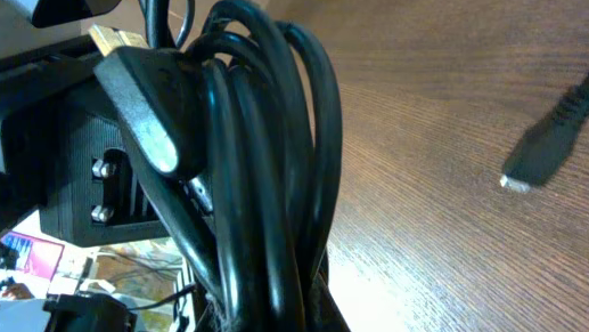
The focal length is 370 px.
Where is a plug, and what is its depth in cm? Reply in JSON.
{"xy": [542, 150], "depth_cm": 18.4}
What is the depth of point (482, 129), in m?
0.22
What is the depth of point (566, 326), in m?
0.15
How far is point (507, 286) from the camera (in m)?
0.17
